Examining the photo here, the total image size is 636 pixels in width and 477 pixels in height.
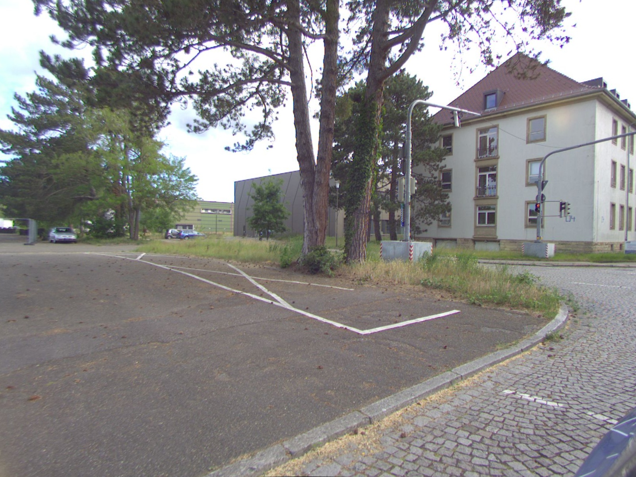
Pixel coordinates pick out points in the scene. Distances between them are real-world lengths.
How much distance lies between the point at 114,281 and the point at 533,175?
34734 millimetres

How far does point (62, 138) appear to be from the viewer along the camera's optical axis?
3753 cm

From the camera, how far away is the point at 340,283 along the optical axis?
989cm

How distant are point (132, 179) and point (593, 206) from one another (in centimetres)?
4140

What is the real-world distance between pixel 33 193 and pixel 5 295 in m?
35.8

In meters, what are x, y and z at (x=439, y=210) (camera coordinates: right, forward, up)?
(10.45, 34.39, 2.36)

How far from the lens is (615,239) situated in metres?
34.1

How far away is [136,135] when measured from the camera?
30.1ft

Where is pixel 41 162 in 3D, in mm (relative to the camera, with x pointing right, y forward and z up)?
(-25638, 35782, 6814)

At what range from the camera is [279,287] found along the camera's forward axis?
8891 mm

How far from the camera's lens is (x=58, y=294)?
734 centimetres

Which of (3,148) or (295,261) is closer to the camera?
(295,261)

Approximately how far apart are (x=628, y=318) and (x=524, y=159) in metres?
30.7

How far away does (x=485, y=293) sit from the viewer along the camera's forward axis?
8.31 metres

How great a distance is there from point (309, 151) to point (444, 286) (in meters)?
5.99

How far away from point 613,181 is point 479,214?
1040 centimetres

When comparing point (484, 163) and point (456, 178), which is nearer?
point (484, 163)

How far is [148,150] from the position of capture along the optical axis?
119 ft

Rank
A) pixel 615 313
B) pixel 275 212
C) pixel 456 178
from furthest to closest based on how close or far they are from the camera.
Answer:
pixel 275 212 > pixel 456 178 > pixel 615 313

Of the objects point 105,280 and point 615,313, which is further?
point 105,280

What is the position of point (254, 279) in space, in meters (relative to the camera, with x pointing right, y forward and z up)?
(-1.65, 10.27, -1.03)

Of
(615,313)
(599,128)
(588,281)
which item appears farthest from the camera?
(599,128)

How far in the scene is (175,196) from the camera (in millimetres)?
36871
